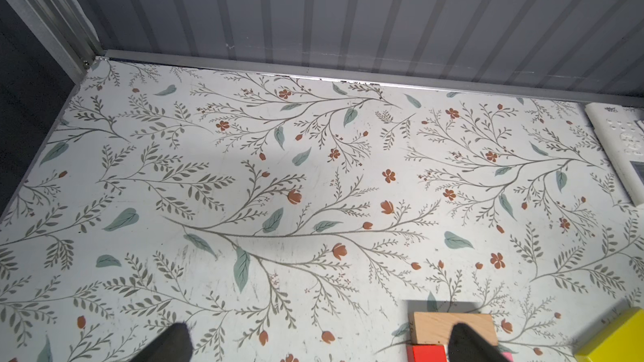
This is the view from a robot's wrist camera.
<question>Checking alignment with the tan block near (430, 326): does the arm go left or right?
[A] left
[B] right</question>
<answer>B</answer>
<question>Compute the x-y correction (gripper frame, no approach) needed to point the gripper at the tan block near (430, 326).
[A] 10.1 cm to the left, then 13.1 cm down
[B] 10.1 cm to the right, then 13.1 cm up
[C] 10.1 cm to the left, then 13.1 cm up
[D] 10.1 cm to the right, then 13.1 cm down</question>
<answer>D</answer>
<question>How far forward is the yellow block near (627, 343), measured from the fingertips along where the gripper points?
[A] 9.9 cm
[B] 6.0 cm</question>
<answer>A</answer>
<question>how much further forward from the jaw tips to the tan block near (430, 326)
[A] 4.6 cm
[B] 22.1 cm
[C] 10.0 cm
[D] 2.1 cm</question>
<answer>C</answer>
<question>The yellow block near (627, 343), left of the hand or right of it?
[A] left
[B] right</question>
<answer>B</answer>
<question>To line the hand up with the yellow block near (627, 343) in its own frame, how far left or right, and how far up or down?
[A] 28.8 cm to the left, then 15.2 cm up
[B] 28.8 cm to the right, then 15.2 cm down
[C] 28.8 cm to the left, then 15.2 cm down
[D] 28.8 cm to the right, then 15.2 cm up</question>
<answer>B</answer>
